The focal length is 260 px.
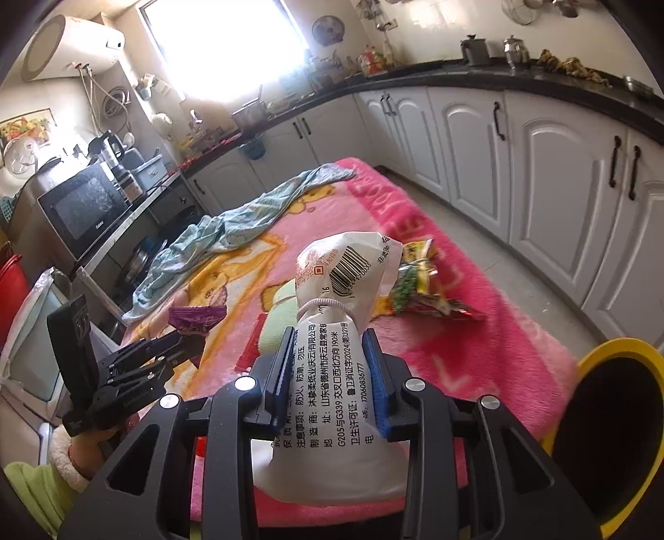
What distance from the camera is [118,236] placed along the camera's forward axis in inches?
26.40

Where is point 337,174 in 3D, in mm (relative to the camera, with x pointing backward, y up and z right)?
(-660, 270, 20)

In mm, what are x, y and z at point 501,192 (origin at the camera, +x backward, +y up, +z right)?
(-732, 290, 617)

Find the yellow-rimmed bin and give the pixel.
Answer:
(614, 436)

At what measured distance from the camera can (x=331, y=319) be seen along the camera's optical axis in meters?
0.119

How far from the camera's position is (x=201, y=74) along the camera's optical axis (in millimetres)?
1394

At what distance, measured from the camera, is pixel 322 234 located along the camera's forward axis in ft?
1.559

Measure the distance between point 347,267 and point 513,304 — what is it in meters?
0.239

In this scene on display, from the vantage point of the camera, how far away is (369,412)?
85mm

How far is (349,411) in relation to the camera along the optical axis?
8.5cm

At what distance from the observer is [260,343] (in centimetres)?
29.0

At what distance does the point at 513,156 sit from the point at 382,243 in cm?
76.7

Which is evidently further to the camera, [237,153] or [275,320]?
[237,153]

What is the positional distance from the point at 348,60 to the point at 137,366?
93.35 inches

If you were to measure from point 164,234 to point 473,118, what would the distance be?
1.719m

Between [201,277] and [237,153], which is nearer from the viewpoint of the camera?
[201,277]

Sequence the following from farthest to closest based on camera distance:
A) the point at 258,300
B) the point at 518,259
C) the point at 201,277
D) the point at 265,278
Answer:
the point at 518,259 → the point at 201,277 → the point at 265,278 → the point at 258,300

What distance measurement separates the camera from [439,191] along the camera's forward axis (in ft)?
3.915

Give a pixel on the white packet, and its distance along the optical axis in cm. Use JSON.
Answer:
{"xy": [332, 332], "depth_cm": 11.1}
